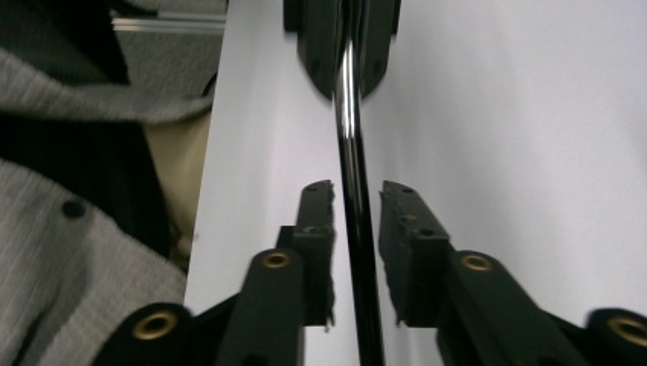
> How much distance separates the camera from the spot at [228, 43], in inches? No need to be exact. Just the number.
9
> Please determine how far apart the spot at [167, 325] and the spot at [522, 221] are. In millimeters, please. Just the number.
196
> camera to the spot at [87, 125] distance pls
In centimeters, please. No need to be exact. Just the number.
27
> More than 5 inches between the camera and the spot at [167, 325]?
No
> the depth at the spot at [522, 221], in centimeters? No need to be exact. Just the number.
19
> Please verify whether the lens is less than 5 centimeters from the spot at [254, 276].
No
